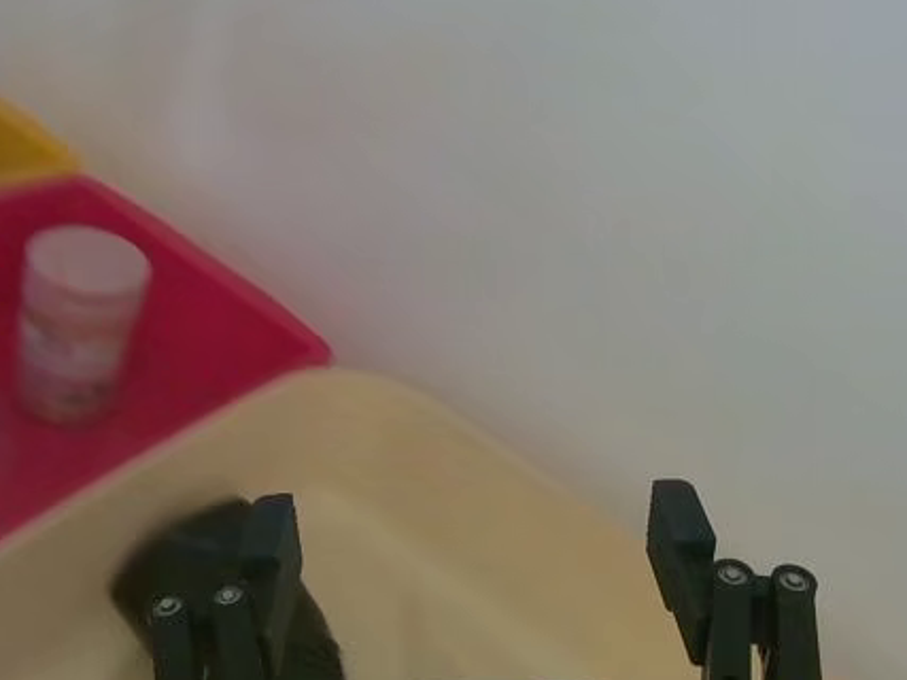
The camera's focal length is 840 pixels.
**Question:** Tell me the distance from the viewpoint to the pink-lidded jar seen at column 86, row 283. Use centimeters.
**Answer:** about 34.3 cm

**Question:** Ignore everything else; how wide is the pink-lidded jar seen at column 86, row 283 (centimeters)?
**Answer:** about 4.6 cm

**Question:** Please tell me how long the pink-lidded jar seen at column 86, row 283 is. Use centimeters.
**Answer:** about 8.8 cm

